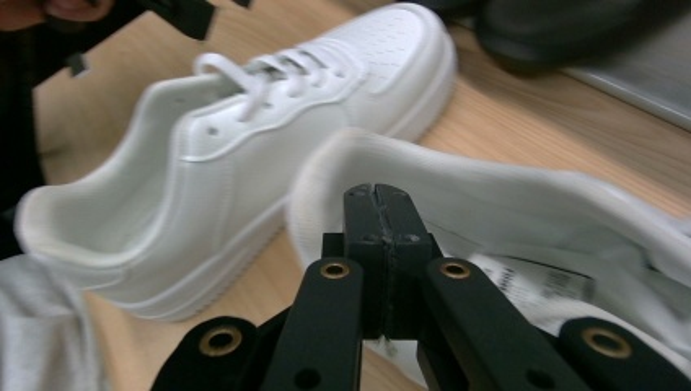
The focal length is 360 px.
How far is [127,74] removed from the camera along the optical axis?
38.4 cm

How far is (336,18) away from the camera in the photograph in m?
0.340

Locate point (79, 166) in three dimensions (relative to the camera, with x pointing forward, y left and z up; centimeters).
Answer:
(32.8, 24.8, 2.6)

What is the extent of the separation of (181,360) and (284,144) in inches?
5.73

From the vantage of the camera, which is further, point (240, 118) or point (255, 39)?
point (255, 39)

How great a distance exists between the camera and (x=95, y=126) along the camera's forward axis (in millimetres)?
353

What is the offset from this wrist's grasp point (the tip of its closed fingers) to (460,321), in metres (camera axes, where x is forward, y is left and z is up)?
(-0.055, -0.010, -0.014)

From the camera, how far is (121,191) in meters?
0.217

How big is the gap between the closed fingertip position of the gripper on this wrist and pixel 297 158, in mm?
97

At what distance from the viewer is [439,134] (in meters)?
0.248

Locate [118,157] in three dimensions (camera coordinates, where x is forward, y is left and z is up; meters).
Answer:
(0.206, 0.132, 0.022)

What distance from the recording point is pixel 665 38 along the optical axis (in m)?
0.236

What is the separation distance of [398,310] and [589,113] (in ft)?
0.734

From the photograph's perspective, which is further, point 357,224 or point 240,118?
point 240,118

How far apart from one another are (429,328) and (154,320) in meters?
0.223

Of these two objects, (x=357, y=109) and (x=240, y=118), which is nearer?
(x=240, y=118)

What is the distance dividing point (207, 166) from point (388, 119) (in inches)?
4.32

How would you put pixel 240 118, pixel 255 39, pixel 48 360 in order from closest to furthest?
pixel 240 118 → pixel 48 360 → pixel 255 39

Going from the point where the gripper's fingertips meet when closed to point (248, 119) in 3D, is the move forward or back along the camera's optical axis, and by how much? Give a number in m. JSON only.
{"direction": "forward", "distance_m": 0.061}

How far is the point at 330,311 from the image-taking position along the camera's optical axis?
2.35 inches

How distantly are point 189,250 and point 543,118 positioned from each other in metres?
0.233

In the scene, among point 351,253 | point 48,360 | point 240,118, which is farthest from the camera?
point 48,360

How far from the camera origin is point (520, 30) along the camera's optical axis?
0.736 ft

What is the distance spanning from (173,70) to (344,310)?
15.07 inches

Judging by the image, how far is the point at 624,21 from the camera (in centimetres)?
21.3

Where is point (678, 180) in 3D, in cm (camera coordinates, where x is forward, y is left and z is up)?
(19.6, -18.6, 0.8)

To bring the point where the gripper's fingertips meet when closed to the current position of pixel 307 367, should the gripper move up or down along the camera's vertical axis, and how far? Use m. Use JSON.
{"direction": "down", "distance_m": 0.017}
